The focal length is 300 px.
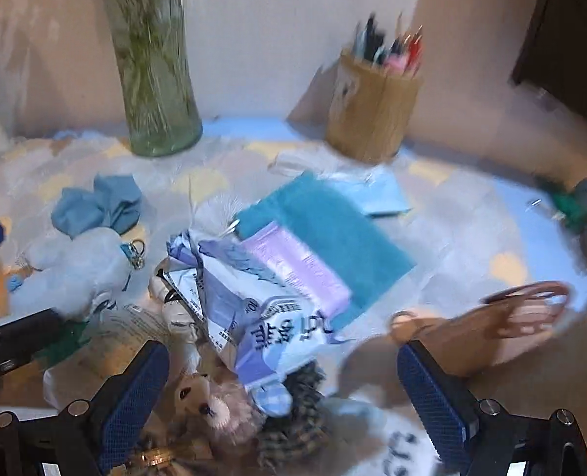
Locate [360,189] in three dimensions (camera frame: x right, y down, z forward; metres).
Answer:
(0.061, -0.044, 0.267)

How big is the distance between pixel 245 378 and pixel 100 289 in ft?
0.370

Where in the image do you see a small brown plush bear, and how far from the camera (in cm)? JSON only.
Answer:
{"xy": [219, 407], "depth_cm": 13.5}

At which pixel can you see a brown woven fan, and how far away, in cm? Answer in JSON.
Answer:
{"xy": [523, 305], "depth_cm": 13.1}

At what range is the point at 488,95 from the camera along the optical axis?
1.057 feet

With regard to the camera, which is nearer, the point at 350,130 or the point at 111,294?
the point at 111,294

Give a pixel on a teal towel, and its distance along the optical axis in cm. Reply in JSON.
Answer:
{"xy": [331, 227], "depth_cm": 24.0}

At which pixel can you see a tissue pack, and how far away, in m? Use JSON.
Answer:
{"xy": [272, 300], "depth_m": 0.146}

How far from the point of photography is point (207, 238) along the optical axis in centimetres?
17.9

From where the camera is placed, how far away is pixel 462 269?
0.818 ft

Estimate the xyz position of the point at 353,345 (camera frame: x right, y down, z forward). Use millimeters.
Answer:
(43, 75, 199)

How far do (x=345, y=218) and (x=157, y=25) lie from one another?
0.262 m

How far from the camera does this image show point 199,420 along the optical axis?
13.4 cm

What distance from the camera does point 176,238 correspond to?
174mm

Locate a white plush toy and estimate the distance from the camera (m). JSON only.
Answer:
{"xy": [380, 465], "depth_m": 0.112}

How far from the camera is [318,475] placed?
0.386ft

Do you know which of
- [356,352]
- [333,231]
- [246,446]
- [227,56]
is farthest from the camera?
[227,56]

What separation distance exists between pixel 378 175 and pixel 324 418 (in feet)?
0.731

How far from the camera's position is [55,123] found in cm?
34.6

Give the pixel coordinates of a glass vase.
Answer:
[152,75]

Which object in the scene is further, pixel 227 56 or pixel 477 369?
pixel 227 56

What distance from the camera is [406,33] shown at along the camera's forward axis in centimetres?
25.7

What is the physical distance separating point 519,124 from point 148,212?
515 mm
